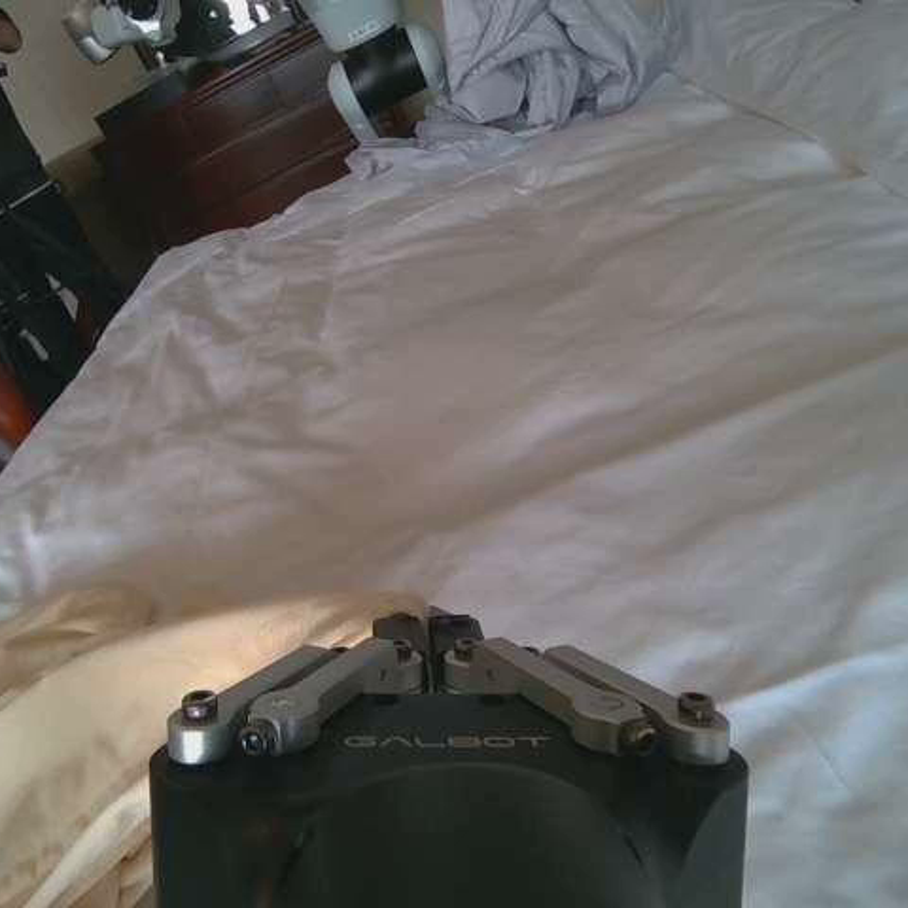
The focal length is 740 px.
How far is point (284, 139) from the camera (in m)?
2.879
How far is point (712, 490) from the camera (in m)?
0.412
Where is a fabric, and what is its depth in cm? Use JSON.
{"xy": [530, 61], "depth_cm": 114.3}
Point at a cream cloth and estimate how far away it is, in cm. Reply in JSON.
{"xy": [0, 793], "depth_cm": 38.1}
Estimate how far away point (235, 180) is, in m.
2.966
